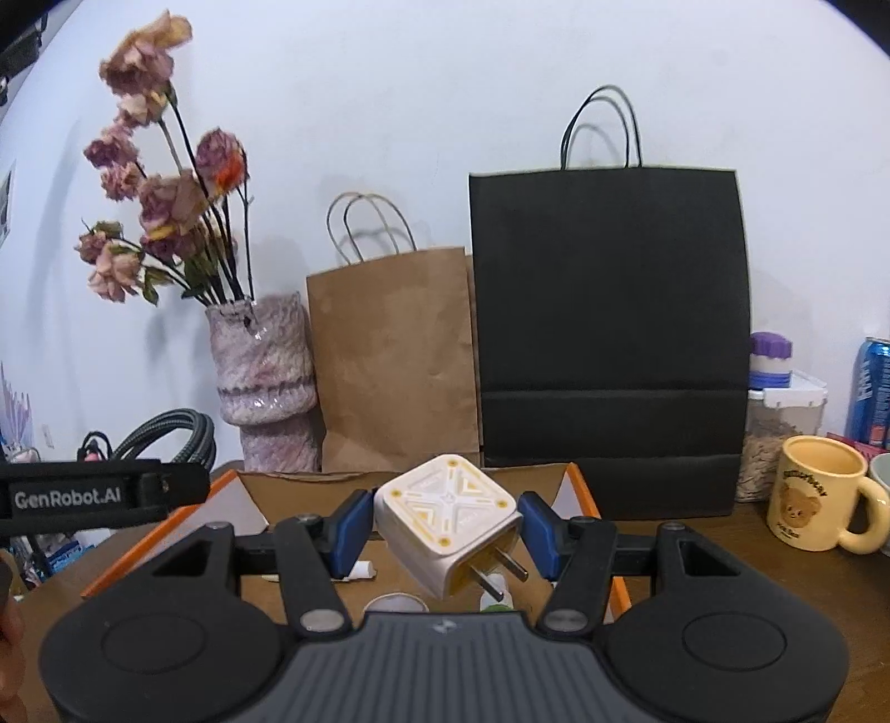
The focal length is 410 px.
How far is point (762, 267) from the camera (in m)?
0.360
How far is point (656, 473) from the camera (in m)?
0.341
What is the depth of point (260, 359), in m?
0.434
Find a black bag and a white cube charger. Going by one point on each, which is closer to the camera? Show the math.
Black bag: at (613, 320), depth ≈ 32.7 cm
White cube charger: at (446, 520), depth ≈ 12.4 cm
Compare the depths: 12.4 < 32.7
Answer: white cube charger
